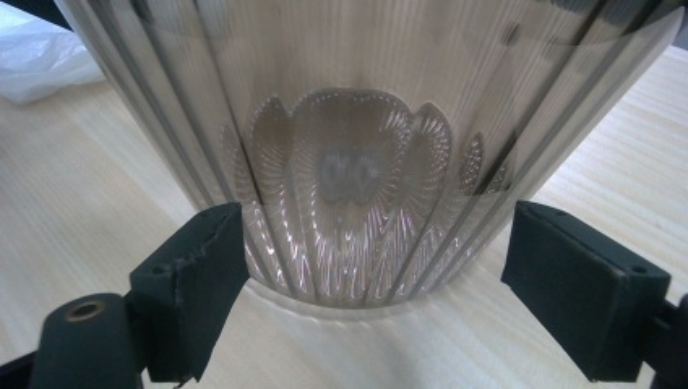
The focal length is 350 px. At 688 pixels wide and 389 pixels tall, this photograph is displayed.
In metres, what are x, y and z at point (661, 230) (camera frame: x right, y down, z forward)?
(0.178, 0.020, 0.196)

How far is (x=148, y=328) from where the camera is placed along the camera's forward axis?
0.061 m

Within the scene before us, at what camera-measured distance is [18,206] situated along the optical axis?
0.194 m

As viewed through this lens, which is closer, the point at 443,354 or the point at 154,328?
the point at 154,328

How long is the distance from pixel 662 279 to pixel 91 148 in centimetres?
27.2

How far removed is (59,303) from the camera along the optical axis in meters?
0.162

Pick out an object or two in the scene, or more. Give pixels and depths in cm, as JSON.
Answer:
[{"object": "bag", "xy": [36, 55], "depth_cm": 24.5}]

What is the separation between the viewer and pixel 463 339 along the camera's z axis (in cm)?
15.7

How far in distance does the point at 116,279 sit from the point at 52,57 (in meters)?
0.184

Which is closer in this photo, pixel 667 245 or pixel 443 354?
pixel 443 354

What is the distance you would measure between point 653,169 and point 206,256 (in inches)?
10.80

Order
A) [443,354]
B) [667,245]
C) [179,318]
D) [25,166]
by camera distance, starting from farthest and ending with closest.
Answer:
[25,166], [667,245], [443,354], [179,318]

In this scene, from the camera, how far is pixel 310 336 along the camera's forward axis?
0.157 meters

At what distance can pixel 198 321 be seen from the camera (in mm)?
64

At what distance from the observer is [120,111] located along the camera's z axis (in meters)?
0.243

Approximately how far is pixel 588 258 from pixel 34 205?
0.830 ft

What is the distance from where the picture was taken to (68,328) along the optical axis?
54mm

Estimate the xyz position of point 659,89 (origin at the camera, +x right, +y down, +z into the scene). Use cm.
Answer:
(25.0, -8.3, 27.8)
